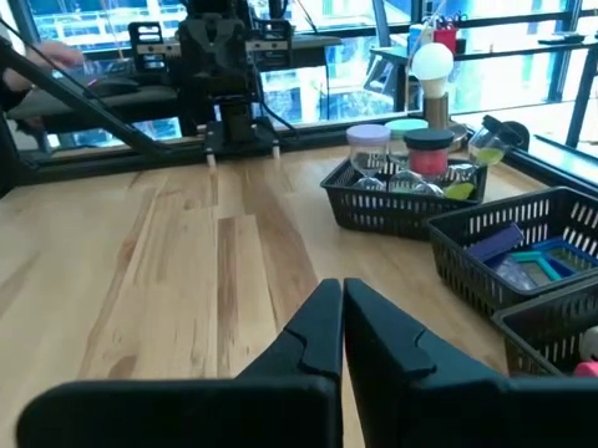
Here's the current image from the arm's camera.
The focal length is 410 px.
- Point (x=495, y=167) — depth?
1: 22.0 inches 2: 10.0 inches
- 1
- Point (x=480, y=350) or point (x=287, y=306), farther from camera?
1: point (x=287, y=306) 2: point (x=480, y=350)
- 1
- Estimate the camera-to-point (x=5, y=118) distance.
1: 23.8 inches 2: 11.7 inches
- 1
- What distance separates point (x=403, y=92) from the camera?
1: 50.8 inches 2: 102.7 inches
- 2
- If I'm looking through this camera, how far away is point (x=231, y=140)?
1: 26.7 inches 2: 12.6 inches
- 1
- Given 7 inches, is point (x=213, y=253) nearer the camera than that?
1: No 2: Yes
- 1
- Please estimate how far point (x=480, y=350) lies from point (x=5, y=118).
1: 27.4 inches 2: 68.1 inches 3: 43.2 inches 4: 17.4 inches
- 1
